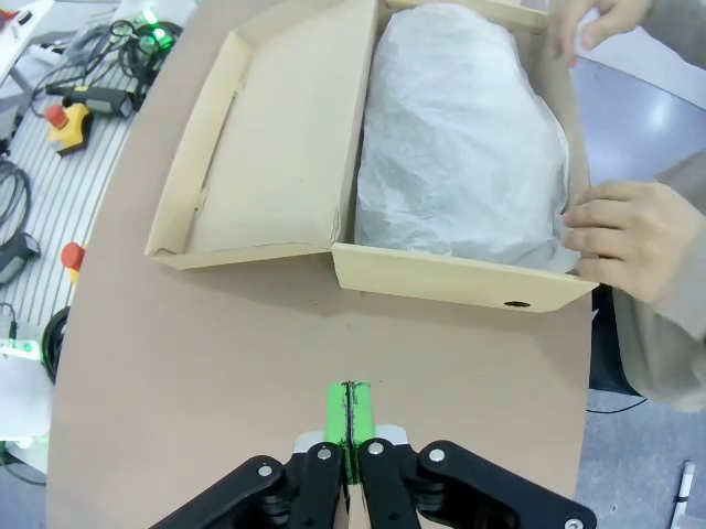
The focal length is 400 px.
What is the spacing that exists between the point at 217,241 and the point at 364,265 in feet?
0.53

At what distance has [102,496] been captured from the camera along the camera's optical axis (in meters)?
0.34

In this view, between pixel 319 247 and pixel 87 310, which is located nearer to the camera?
pixel 319 247

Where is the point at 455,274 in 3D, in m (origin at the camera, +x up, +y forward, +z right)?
(0.000, 0.304, 0.079)

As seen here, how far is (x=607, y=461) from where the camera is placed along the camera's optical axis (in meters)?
1.11

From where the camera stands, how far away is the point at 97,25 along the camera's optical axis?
78.0 cm

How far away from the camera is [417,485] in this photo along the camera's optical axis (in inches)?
3.53

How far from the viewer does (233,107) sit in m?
0.47

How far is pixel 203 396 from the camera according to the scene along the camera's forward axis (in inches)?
14.71

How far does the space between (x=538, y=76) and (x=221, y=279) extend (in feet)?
1.45

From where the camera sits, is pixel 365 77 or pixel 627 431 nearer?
pixel 365 77

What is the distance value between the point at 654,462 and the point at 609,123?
5.086 feet

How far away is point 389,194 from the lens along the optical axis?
354 mm

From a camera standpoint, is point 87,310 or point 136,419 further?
point 87,310

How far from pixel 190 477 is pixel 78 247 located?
1.149 ft

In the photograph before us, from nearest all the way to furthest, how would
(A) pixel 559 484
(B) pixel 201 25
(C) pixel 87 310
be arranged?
(A) pixel 559 484 → (C) pixel 87 310 → (B) pixel 201 25

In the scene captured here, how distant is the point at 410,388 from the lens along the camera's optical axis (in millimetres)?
370

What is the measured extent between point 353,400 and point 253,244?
0.25 meters

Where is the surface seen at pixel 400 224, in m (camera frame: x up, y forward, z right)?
(0.041, 0.328, 0.040)

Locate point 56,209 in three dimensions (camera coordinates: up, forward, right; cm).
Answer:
(12.0, 59.7, -55.0)

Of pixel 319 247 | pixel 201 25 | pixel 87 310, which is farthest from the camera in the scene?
pixel 201 25

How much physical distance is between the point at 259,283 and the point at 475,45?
0.34 metres

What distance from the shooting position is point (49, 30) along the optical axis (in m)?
1.31
